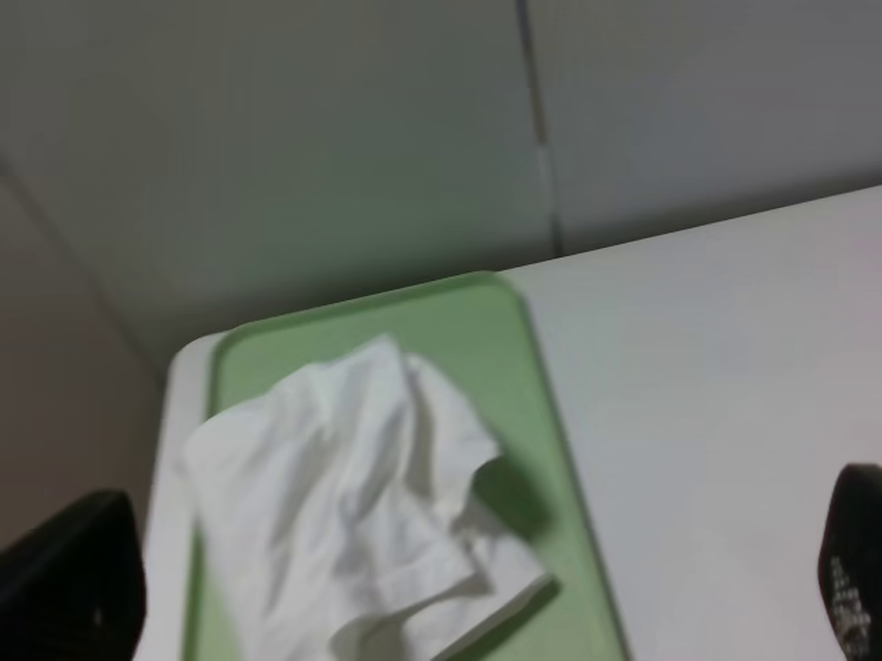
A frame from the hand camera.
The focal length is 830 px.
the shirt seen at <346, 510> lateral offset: left 6 cm
